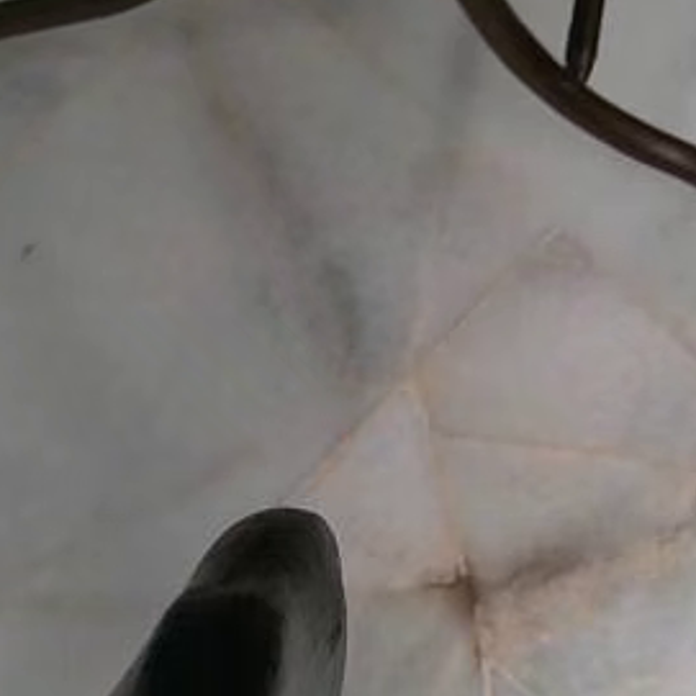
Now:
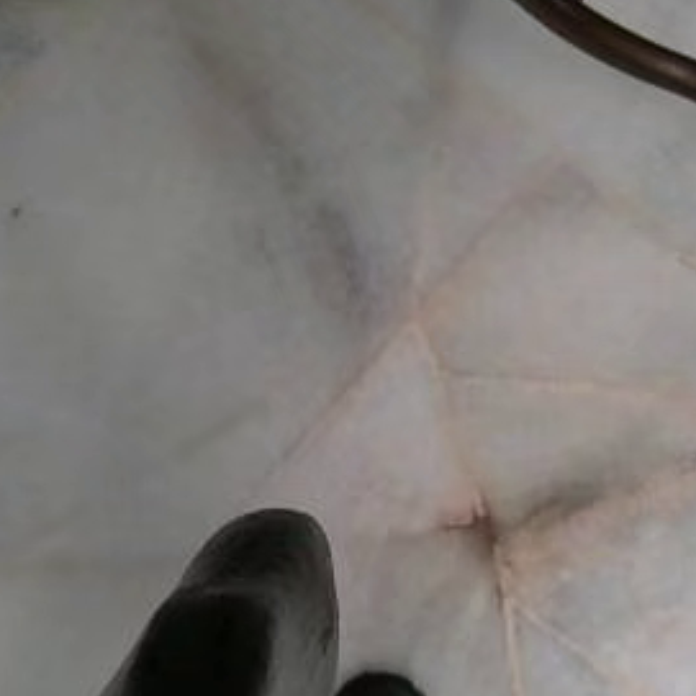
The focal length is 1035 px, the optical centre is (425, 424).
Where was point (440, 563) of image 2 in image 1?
[421, 621]
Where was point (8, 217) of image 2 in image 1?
[19, 257]
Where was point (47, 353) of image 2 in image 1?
[48, 391]
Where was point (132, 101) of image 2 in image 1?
[147, 152]
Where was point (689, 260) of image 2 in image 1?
[680, 335]
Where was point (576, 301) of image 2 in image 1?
[568, 369]
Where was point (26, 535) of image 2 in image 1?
[15, 570]
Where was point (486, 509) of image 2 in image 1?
[469, 569]
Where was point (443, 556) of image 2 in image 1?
[424, 613]
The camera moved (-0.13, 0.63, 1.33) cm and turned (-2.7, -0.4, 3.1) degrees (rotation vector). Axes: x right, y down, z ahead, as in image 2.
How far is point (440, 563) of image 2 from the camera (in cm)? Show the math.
Same point in image 1: (421, 621)
Lens distortion: small
With the camera's turn undone = (421, 621) rotated by (2.7, 0.4, -3.1) degrees = (437, 571)
Parallax in y = 571 - 563 = 8 px, too small to triangulate
Depth by eye ≈ 64.4 cm
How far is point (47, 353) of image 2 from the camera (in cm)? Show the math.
Same point in image 1: (48, 391)
Lens distortion: small
With the camera's turn undone = (48, 391) rotated by (2.7, 0.4, -3.1) degrees = (53, 362)
Parallax in y = 362 - 353 = 9 px, too small to triangulate
Depth by eye ≈ 66.2 cm
